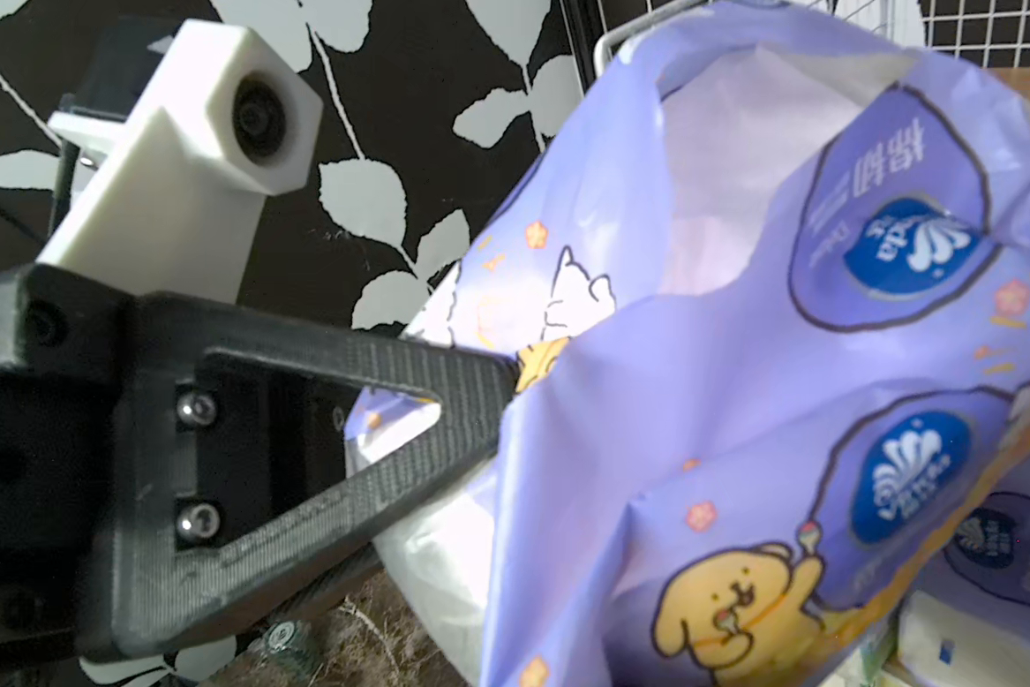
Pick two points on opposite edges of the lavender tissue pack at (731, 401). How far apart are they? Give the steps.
Actual size ≈ 10.3 cm
Opposite edges: (509, 197), (916, 570)
Size in pixels = sqrt((916 - 509)^2 + (570 - 197)^2) = 552 px
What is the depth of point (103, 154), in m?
0.148
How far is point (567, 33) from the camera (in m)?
0.681
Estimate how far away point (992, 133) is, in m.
0.108
